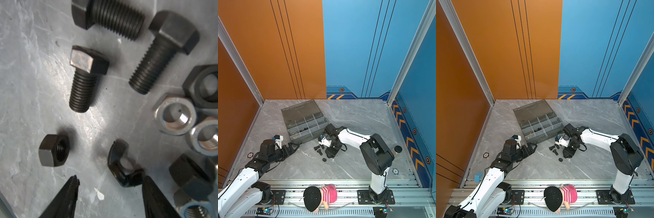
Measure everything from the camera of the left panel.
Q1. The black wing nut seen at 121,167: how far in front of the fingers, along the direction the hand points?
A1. The black wing nut seen at 121,167 is 0.012m ahead.

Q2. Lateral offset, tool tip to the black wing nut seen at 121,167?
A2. Just about 0.011m right.

